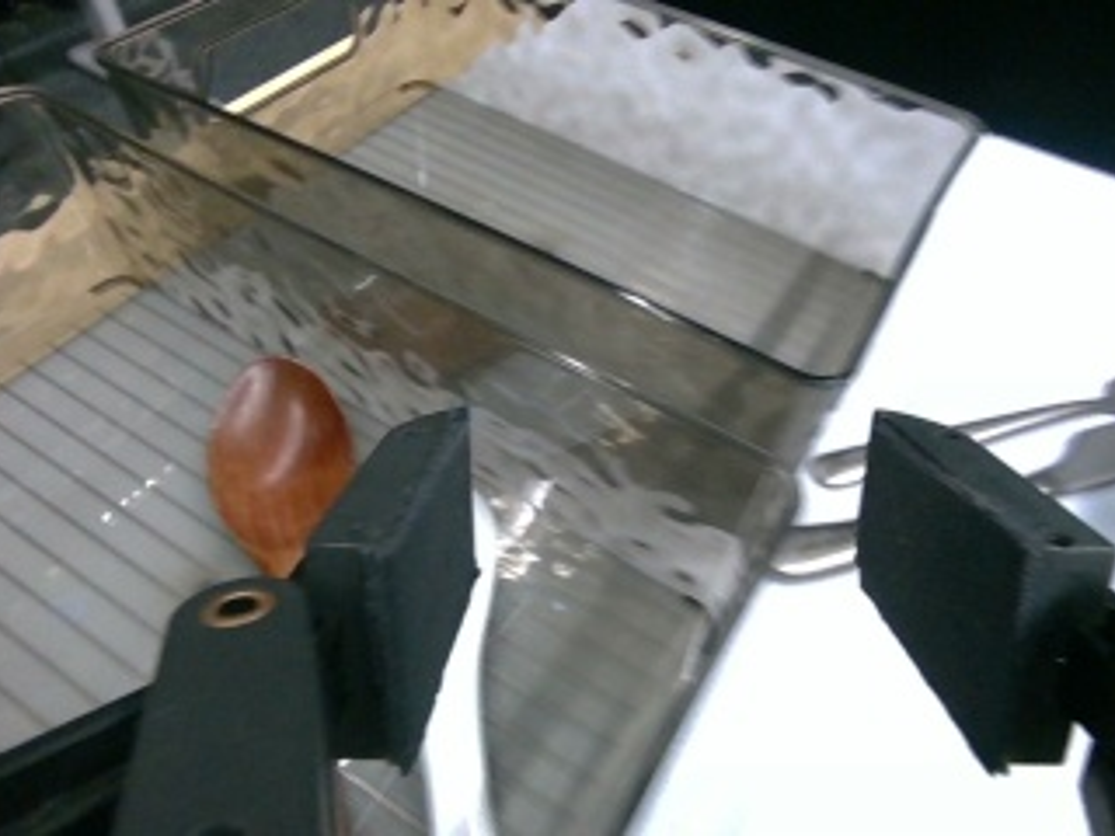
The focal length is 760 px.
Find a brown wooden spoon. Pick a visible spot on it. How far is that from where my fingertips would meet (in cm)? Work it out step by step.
Where the fingertips would meet: at (671, 460), depth ≈ 11.2 cm
Brown wooden spoon: at (280, 451), depth ≈ 21.6 cm
Forward = object depth - fingertip depth = 21.6 - 11.2 = 10.4 cm
Right of the fingertips ≈ -10.2 cm
Down from the fingertips ≈ 0.4 cm
Distance = sqrt(forward^2 + right^2 + down^2) = sqrt(10.4^2 + (-10.2)^2 + 0.4^2) = 14.6 cm
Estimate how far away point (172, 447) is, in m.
0.24
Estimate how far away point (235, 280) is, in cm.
24.3
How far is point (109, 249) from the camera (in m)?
0.27
